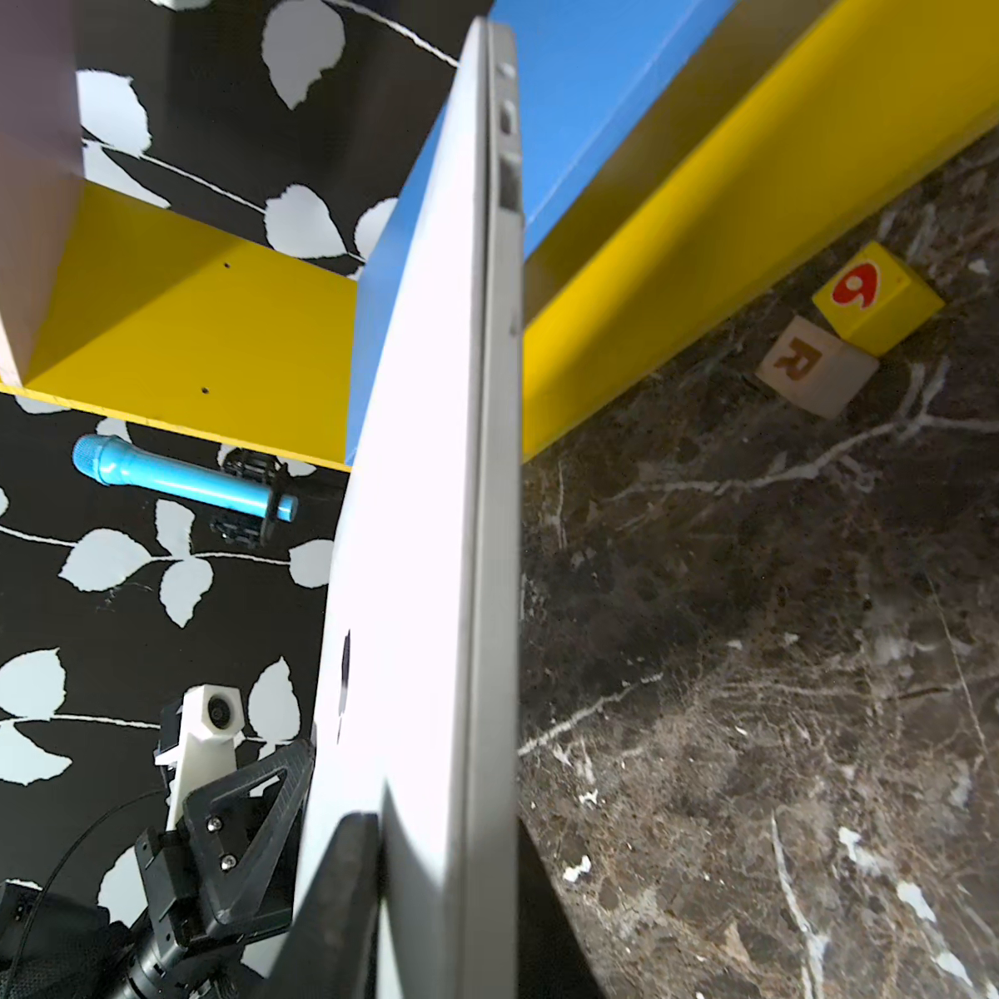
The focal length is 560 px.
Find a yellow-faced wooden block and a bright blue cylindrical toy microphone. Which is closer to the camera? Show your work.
Yellow-faced wooden block: pixel (877, 300), depth ≈ 23.3 cm
Bright blue cylindrical toy microphone: pixel (111, 459), depth ≈ 56.9 cm
Compare the depths: 23.3 < 56.9
Closer: yellow-faced wooden block
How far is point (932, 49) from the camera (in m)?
0.247
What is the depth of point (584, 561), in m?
0.409
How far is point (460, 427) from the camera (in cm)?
7.7
